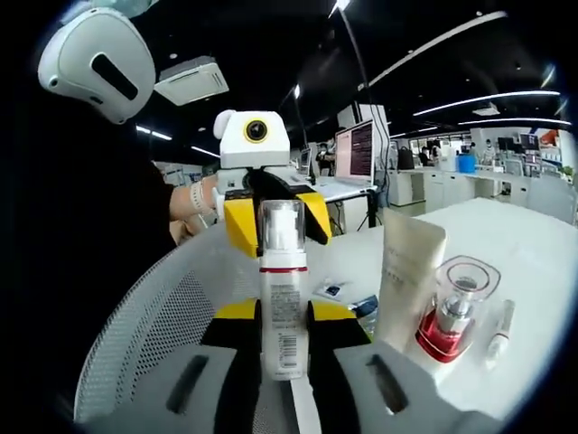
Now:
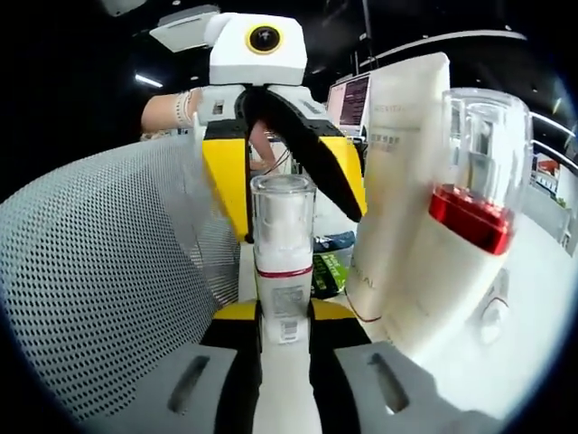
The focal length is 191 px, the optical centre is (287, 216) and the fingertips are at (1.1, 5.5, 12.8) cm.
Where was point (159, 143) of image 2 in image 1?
[195, 242]
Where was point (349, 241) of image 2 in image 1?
[374, 306]
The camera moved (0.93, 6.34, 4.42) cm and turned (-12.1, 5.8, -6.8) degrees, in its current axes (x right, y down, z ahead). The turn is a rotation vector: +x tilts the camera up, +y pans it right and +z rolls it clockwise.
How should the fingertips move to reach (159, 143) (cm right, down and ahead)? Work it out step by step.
In image 1: (195, 242)
Lens distortion: too large to triangulate
Depth ≈ 19.5 cm
Right of the camera ≈ -16.9 cm
Down from the camera ≈ -9.5 cm
Offset = (right, down, depth) − fingertips = (-16.9, -9.5, 19.5) − (1.1, 5.5, 12.8) = (-18.0, -15.0, 6.7) cm
Is that point where the fingertips would close? no
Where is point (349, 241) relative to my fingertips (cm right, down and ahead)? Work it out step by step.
In image 1: (374, 306)
Lens distortion: too large to triangulate
Depth ≈ 24.8 cm
Right of the camera ≈ 8.4 cm
Down from the camera ≈ 3.5 cm
Offset = (right, down, depth) − fingertips = (8.4, 3.5, 24.8) − (1.1, 5.5, 12.8) = (7.3, -2.0, 12.0) cm
Is that point where the fingertips would close? no
